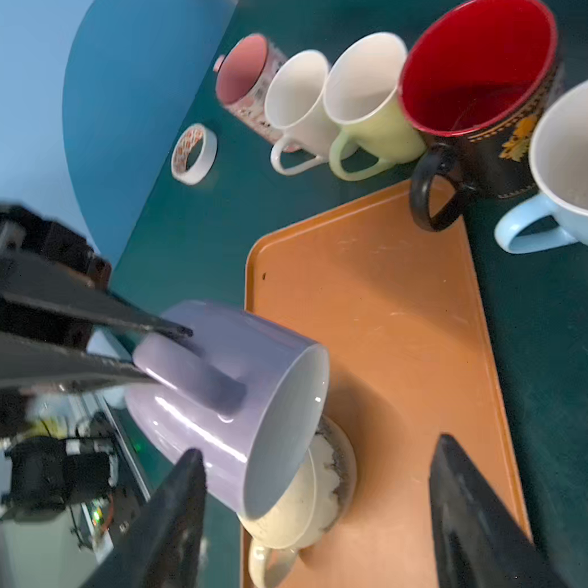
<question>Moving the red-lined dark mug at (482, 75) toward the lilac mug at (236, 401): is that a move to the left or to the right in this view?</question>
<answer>left</answer>
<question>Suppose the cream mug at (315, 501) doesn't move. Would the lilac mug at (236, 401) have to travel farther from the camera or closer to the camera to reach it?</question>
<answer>farther</answer>
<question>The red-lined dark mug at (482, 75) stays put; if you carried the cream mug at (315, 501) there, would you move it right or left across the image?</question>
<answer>right</answer>
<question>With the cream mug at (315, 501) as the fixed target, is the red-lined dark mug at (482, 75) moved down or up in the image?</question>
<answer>down</answer>
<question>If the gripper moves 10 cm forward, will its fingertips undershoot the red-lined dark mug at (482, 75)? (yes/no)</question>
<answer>Yes.</answer>
